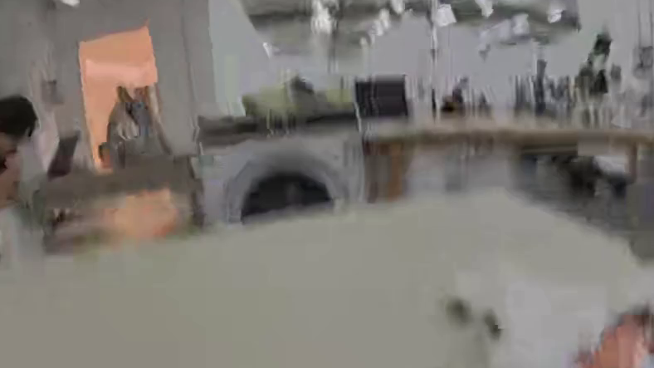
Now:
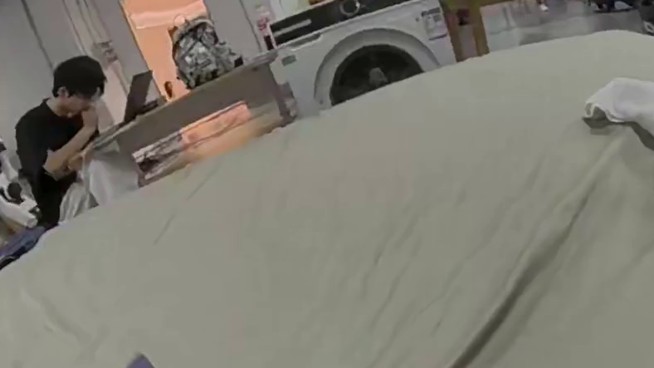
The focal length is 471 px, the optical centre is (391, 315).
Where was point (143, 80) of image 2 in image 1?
[71, 142]
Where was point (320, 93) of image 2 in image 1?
[229, 204]
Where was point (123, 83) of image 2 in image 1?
[57, 133]
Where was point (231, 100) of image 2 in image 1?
[148, 184]
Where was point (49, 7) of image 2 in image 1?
[14, 27]
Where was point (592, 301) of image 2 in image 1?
out of view
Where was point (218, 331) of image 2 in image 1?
out of view
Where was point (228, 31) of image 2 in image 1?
[168, 106]
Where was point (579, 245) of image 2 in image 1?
out of view
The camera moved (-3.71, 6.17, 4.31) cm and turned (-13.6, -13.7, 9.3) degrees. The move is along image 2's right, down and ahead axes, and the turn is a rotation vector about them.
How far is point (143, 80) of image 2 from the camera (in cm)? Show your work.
In image 1: (71, 142)
Lens distortion: too large to triangulate
Estimated depth ≈ 176.3 cm
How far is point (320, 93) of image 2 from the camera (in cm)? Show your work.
In image 1: (229, 204)
Lens distortion: too large to triangulate
Estimated depth ≈ 156.2 cm
